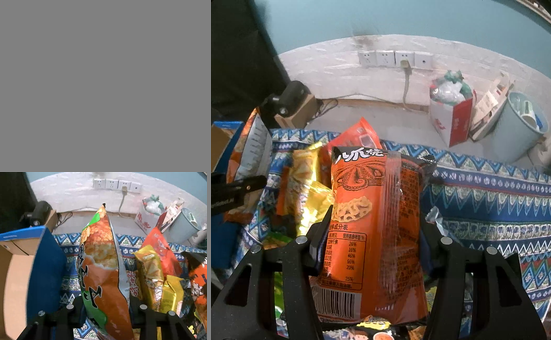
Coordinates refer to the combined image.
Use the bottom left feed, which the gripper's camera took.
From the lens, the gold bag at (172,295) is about 121mm away.
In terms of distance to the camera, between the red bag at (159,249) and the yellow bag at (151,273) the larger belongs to the red bag.
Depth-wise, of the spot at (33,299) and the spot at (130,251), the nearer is the spot at (33,299).
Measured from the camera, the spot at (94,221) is 96mm away.
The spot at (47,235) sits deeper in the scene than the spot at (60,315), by 70mm.
